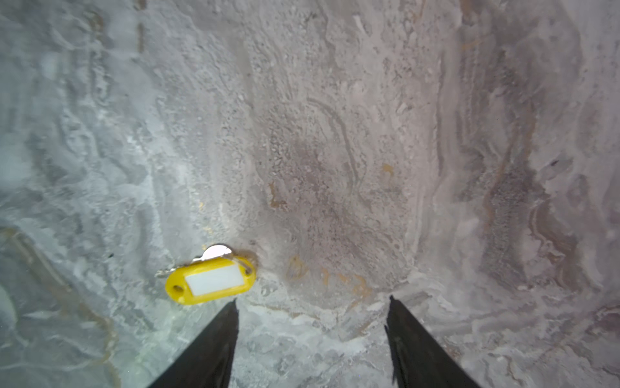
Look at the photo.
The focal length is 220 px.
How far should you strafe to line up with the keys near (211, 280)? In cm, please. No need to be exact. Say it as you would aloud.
Left: five centimetres.
